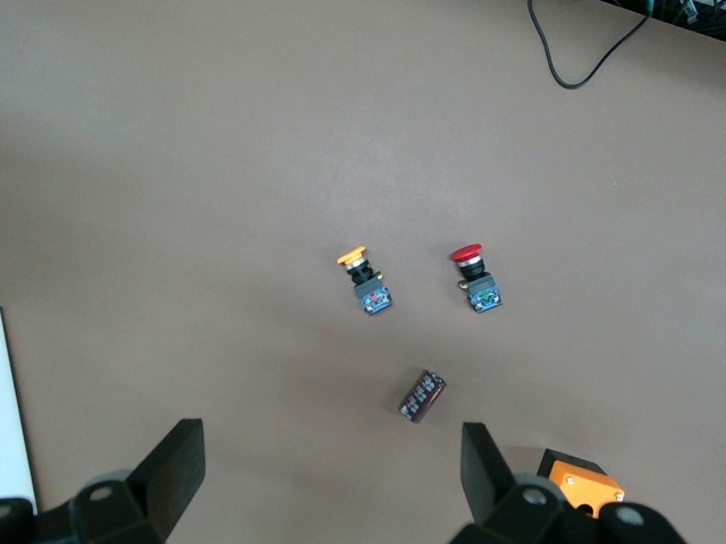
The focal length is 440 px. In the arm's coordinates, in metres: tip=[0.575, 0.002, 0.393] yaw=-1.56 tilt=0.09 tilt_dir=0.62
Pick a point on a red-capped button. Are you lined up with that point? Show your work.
Red-capped button: at (470, 252)
Going straight down, the gripper lands at: (369, 309)
Gap right in the picture ≈ 0.120 m
Gap up in the picture ≈ 0.067 m
Picture right, in the arm's axes = (cos(yaw), sin(yaw)) = (cos(-1.56), sin(-1.56)) = (0.011, -1.000)
Picture up, in the arm's axes = (-sin(yaw), cos(yaw)) = (1.000, 0.011)
Move = gap right × picture right + gap up × picture up = 0.120 × (0.011, -1.000) + 0.067 × (1.000, 0.011) = (0.068, -0.119) m
Goal = tip + move = (0.575, 0.002) + (0.068, -0.119) = (0.643, -0.117) m
Length of the move = √(0.068² + (-0.119)²) = 0.137 m
Lined up (within 0.02 m)? 0.137 ≥ 0.02, so no
